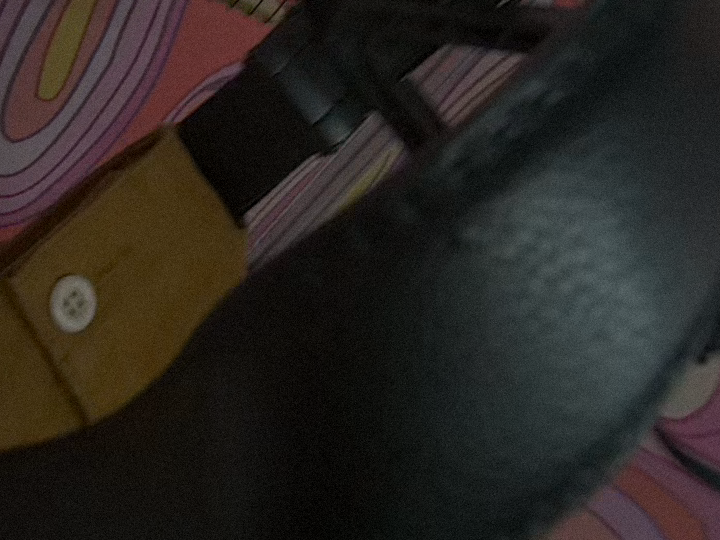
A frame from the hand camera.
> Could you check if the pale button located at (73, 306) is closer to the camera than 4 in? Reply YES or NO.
NO
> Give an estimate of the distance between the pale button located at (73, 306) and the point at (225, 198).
The point at (225, 198) lies at a distance from the pale button located at (73, 306) of about 2.8 in.
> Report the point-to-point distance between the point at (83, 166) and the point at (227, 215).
Taking depth into account, the point at (83, 166) and the point at (227, 215) are 16.2 in apart.
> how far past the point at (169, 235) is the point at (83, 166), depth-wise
The depth offset of the point at (83, 166) relative to the point at (169, 235) is 14.7 in.
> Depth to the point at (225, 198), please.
From where the picture was taken, the point at (225, 198) is about 9.4 in away.
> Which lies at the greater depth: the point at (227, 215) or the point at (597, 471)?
Measured from the camera, the farther of the point at (227, 215) and the point at (597, 471) is the point at (227, 215).
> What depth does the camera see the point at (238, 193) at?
The depth of the point at (238, 193) is 9.3 in.
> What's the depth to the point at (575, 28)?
The camera sees the point at (575, 28) at a depth of 3.4 in.
